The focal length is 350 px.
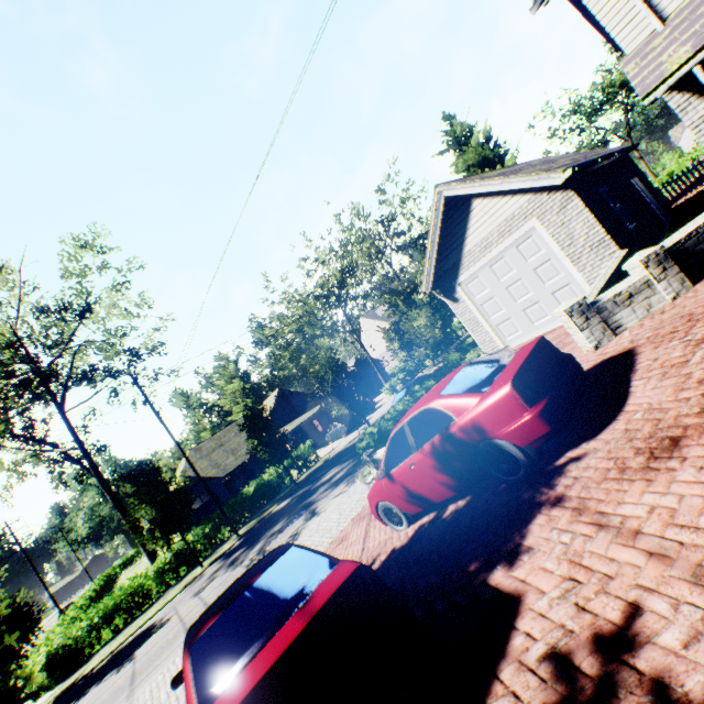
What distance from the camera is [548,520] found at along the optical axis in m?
3.59

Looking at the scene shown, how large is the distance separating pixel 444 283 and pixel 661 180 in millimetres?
41392

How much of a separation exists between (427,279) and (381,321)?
48.7m

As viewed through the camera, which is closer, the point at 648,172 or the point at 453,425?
the point at 453,425

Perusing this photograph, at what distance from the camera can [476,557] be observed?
13.1 feet

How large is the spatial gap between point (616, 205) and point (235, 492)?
35.1 meters

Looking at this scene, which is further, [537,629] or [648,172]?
[648,172]

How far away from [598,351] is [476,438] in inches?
121

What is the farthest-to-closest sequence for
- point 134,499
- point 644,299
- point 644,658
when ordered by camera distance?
1. point 134,499
2. point 644,299
3. point 644,658

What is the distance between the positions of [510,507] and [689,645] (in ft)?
7.93

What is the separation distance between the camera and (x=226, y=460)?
117 feet

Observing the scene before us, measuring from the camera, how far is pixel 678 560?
2311mm

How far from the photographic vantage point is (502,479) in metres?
4.77

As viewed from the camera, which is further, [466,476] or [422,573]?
[466,476]

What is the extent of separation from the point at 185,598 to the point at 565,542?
1930 centimetres

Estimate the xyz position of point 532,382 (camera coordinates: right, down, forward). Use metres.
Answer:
(2.28, 0.38, 4.44)

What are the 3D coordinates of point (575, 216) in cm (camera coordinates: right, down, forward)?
(619, -375, 973)

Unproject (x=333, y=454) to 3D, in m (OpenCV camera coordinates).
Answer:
(-1.35, 7.67, 26.23)

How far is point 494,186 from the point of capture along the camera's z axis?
33.7 ft

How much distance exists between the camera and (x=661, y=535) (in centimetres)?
254

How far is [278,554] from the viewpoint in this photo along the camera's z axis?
3.96m

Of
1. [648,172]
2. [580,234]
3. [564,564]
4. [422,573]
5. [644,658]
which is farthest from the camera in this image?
[648,172]

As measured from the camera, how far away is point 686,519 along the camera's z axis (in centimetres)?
248
